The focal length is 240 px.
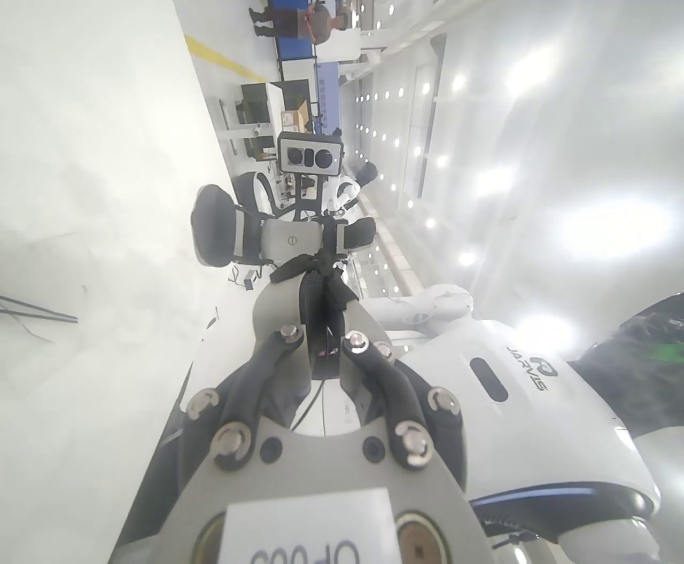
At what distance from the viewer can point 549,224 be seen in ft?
11.842

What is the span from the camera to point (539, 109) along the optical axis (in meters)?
3.514

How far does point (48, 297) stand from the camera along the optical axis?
21.2cm

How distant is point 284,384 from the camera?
0.086m

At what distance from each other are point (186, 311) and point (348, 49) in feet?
23.946

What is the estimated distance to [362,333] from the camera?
9.3cm

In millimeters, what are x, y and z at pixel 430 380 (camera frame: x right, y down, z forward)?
(171, 170, 402)

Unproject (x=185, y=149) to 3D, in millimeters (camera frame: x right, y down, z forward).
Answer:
(-279, -254, 465)

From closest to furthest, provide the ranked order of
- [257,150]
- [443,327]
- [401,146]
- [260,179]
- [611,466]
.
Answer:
[611,466]
[443,327]
[260,179]
[257,150]
[401,146]

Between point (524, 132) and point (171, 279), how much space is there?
5.244 metres

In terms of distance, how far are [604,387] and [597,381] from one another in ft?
0.037

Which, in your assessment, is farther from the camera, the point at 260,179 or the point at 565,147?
the point at 565,147

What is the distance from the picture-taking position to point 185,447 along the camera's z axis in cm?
6.3

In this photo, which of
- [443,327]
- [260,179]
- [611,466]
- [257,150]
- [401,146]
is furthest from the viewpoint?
[401,146]

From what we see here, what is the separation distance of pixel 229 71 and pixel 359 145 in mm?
4456

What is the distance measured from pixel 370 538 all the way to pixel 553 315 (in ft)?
16.704

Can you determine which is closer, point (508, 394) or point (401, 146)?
point (508, 394)

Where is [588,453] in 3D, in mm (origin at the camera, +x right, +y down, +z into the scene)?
(317, 212, 292)

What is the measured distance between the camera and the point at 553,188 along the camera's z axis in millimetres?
3499

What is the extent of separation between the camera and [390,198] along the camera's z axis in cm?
660.6

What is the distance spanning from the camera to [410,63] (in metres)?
5.456

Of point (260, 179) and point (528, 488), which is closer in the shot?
point (528, 488)

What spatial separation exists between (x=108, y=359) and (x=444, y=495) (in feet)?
1.115
